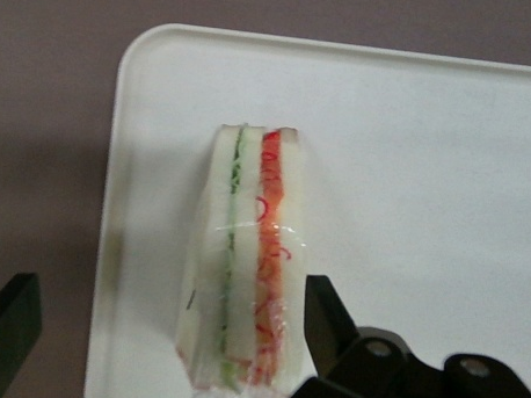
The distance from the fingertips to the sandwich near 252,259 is 54 millimetres.
